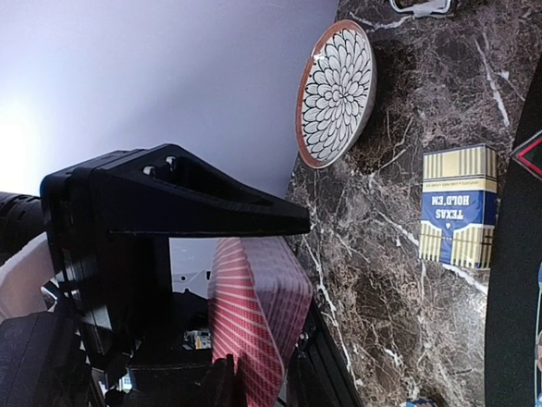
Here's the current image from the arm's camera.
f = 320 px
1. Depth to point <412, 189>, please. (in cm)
29.1 cm
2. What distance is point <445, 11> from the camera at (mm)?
230 mm
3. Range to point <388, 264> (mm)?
313 mm
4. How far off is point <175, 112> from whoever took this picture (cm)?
52.6 cm
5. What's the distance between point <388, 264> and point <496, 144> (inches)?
6.5 in
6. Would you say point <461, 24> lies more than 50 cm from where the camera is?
no
